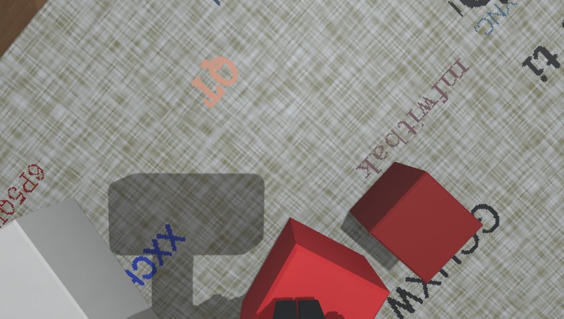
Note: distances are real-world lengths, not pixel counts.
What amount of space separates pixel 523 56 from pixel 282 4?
11.7 cm

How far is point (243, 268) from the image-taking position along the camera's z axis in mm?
158

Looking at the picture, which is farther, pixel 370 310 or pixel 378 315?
pixel 378 315

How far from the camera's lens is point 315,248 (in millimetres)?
127

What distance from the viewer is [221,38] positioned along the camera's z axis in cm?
14.5

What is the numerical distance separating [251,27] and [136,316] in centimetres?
14.3

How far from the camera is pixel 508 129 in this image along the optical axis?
0.155 metres

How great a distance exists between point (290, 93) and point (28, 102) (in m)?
0.120

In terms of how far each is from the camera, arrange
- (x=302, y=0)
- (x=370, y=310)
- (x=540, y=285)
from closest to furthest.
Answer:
(x=370, y=310), (x=302, y=0), (x=540, y=285)

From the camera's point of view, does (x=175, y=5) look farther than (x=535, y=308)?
No

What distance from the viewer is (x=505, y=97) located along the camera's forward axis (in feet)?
0.503

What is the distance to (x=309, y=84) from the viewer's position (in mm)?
149

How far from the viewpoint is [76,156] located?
148mm

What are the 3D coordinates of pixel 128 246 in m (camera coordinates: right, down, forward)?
(-0.075, 0.043, 0.154)

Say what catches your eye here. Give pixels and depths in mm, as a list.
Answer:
- block (314, 277): 121 mm

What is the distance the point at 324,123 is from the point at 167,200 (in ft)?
0.276

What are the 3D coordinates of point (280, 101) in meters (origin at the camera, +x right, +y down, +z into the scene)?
(-0.001, -0.027, 0.149)

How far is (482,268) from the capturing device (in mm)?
163
